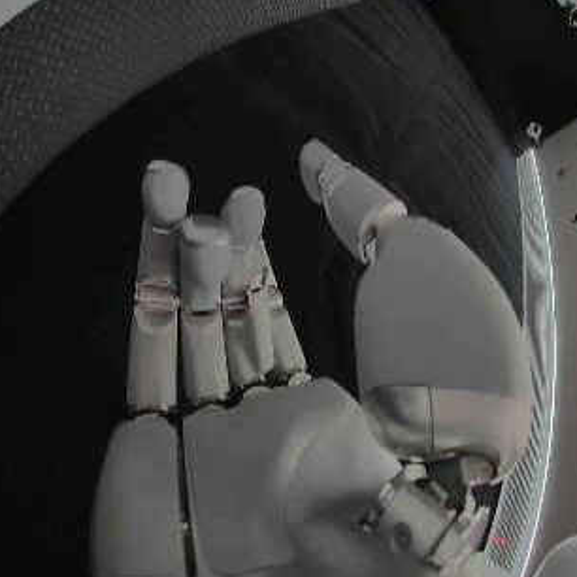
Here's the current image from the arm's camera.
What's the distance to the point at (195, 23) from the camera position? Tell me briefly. The point at (195, 23) is at a depth of 21.9 cm.
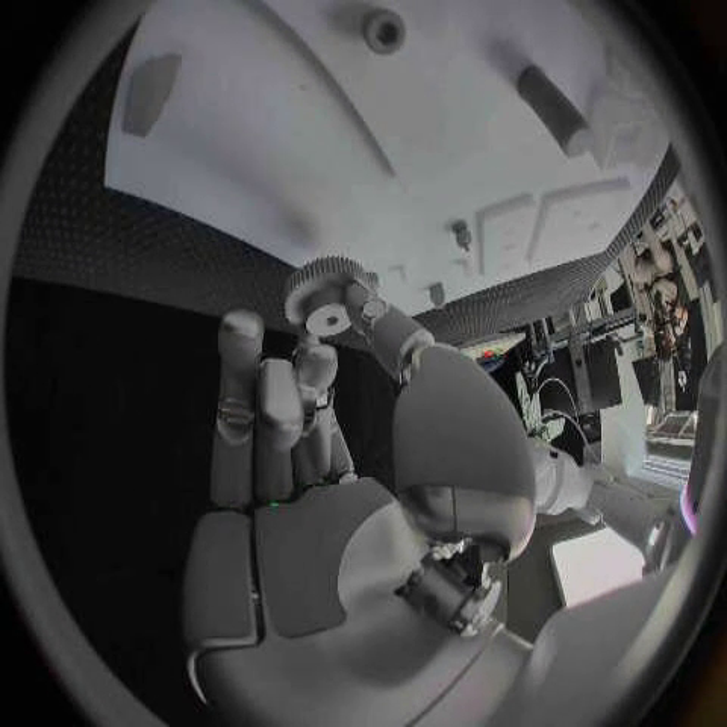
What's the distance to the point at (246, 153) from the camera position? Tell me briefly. The point at (246, 153) is at a depth of 7.6 cm.
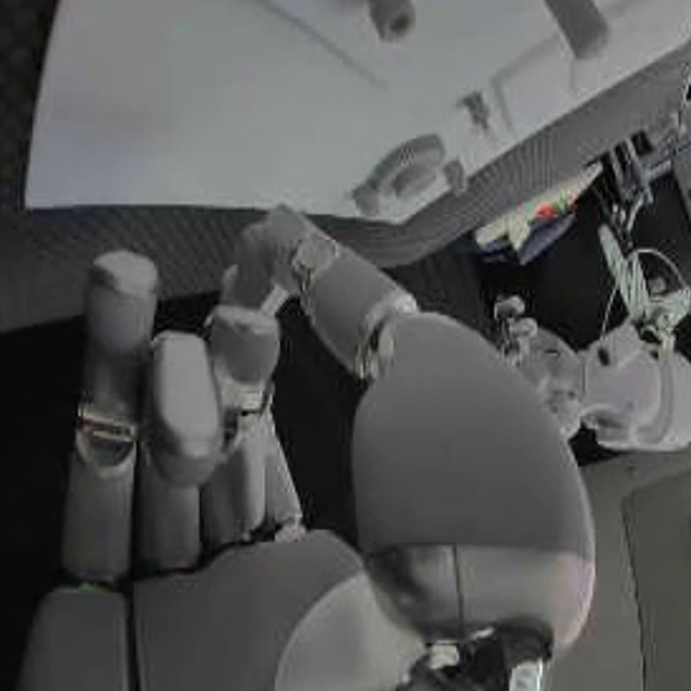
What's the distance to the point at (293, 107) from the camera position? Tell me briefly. The point at (293, 107) is at a depth of 14.1 cm.
